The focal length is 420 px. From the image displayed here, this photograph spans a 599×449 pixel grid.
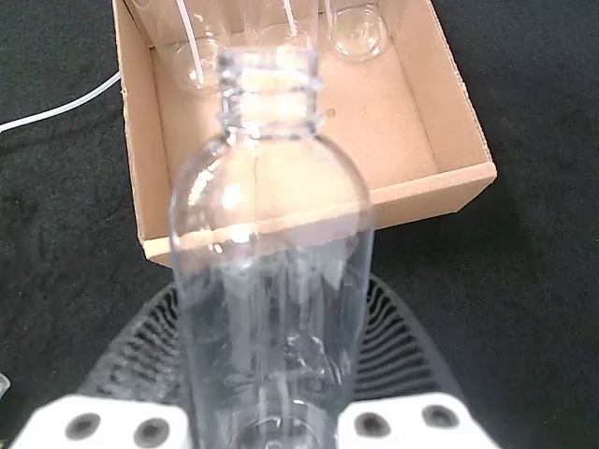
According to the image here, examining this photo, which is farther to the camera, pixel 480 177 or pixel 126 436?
pixel 480 177

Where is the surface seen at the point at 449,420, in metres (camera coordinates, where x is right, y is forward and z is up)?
(0.028, 0.077, -0.036)

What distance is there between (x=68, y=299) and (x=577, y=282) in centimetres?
25.7

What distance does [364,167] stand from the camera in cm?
23.3

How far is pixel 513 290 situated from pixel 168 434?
0.621 feet

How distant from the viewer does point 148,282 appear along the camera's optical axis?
220mm

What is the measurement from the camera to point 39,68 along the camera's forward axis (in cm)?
25.8

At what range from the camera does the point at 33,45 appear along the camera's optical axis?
262mm

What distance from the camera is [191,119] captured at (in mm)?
249

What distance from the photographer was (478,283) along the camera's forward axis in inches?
8.43

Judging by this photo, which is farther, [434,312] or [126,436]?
[434,312]

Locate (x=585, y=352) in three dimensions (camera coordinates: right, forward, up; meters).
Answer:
(0.139, 0.202, -0.063)

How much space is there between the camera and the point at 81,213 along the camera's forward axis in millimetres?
232

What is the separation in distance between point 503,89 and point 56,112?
0.856 feet

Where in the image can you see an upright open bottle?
(270,262)

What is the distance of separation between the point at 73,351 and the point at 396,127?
20.6 centimetres

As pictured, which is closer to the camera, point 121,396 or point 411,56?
point 121,396

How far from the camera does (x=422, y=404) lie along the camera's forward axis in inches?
3.13
